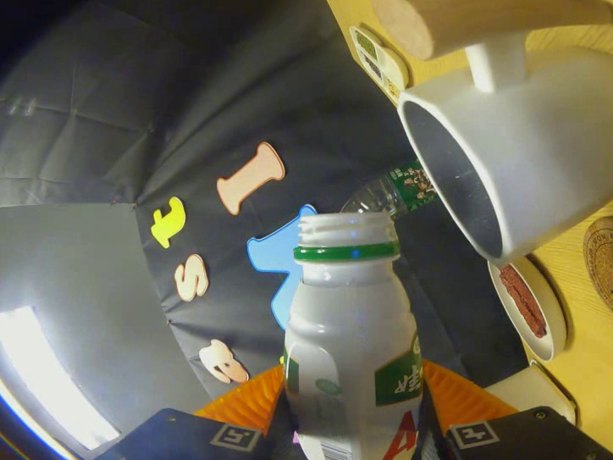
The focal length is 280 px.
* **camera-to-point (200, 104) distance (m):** 0.827
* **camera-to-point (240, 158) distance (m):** 0.927
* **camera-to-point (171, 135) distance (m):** 0.903
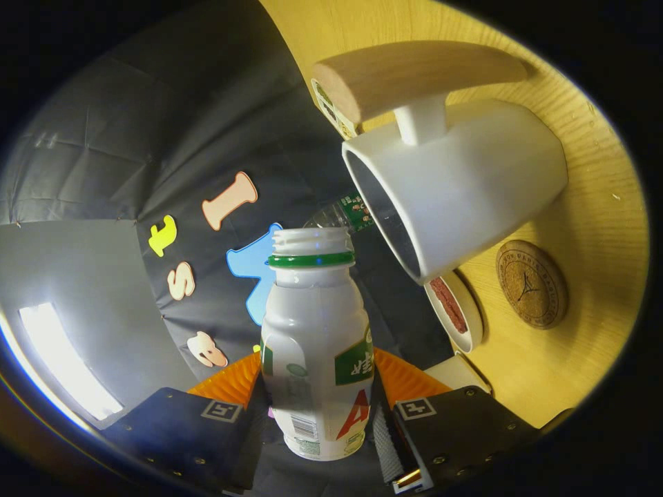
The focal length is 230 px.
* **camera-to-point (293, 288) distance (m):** 0.090
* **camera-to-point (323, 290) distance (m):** 0.090
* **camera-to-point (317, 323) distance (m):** 0.086
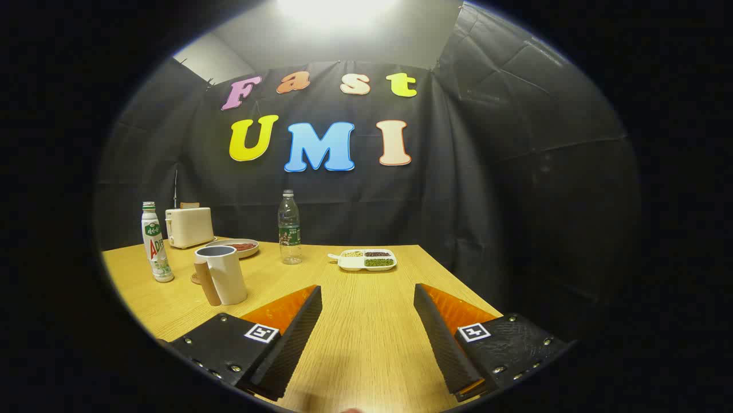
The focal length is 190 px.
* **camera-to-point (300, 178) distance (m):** 0.852
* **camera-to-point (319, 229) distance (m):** 0.870
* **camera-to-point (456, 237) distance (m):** 0.799
